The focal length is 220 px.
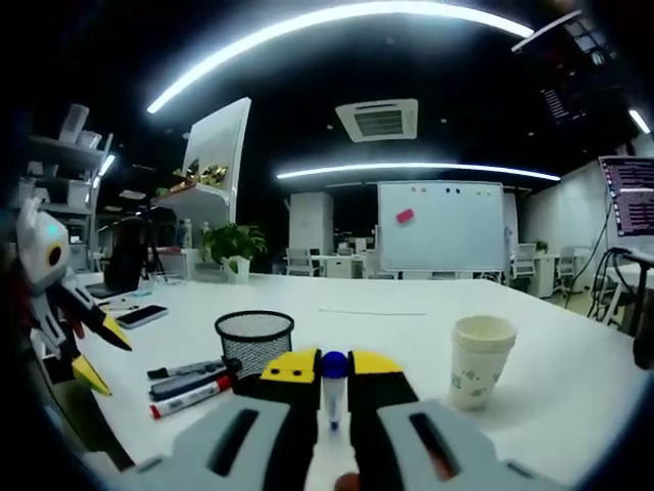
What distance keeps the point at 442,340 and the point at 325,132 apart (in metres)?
3.247

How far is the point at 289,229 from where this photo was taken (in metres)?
6.270

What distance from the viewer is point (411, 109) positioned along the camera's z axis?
2.029m

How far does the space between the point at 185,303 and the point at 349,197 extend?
19.246 feet

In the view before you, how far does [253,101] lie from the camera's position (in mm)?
2086

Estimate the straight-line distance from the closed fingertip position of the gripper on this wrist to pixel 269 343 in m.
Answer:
0.095

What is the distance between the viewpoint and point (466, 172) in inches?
160.38

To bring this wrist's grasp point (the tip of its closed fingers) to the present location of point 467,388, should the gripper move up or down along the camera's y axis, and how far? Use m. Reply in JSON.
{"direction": "down", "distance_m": 0.090}

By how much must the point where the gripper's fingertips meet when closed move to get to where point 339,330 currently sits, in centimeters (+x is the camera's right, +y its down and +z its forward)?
(-0.5, 12.6, 30.7)

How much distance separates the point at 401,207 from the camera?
1336mm

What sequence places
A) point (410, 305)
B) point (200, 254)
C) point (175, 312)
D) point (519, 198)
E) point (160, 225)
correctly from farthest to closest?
point (519, 198)
point (160, 225)
point (200, 254)
point (410, 305)
point (175, 312)

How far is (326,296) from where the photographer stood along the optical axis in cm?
78.0

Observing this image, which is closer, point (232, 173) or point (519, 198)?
point (232, 173)

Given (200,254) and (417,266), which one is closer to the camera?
(200,254)

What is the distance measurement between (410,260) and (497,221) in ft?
2.163

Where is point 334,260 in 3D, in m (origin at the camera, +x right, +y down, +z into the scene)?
(-0.030, 0.227, 3.354)

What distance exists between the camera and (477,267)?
3.801 feet

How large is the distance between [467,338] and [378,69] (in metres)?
2.384

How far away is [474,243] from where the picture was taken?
116.9 cm

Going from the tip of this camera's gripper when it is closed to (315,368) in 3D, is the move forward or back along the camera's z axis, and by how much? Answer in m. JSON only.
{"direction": "back", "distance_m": 0.044}

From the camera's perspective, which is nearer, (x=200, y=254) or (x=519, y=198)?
(x=200, y=254)

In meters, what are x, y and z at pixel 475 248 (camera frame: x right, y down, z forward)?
(0.884, 0.015, 1.168)

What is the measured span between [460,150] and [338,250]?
160.81 inches

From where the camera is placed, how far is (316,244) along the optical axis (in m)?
6.091

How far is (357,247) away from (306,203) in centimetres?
194.5

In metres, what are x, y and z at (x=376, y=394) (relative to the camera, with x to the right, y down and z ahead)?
(0.014, 0.053, 0.063)

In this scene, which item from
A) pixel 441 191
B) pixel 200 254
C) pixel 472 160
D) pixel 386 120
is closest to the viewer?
pixel 200 254
